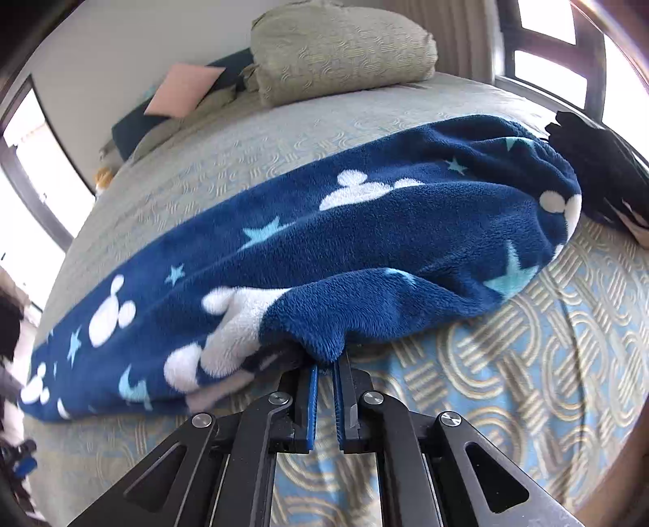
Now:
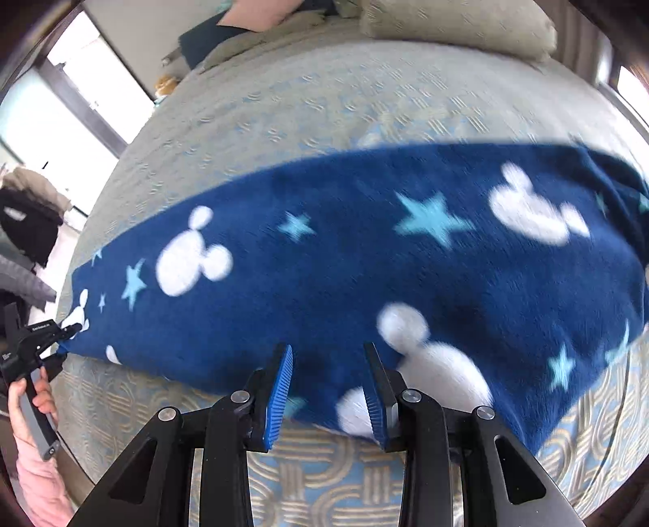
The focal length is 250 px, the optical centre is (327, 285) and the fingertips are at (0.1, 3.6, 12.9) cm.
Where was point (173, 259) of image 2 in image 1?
[99, 320]
